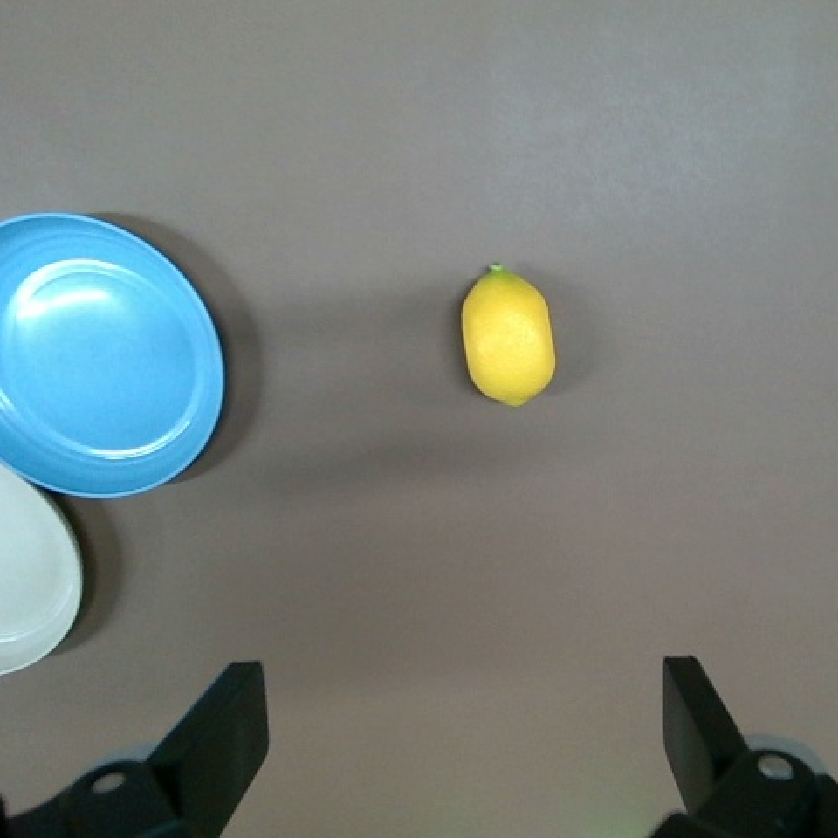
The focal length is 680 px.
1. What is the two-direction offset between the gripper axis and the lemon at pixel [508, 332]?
0.012 meters right; 0.085 meters up
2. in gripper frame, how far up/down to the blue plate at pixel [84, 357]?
0.069 meters up
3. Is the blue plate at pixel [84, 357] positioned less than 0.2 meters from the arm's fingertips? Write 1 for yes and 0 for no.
0
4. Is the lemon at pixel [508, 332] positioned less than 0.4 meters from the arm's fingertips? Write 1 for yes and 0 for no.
1
